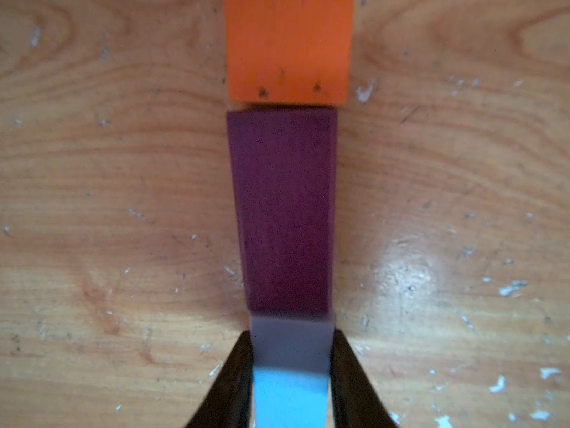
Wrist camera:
From the camera, how far is the point at 366,394 in centimetres?
6.6 centimeters or so.

How far away from the viewer does the purple block at 285,207 sit in centimetres?
The depth is 6.7 centimeters.

how far between the light blue block at 289,392 and the purple block at 285,207
[centimetres]
About 6.8 centimeters apart.

Tell me the distance from the viewpoint to the light blue block at 289,392. [centimetres]
That's 9.1 centimeters.

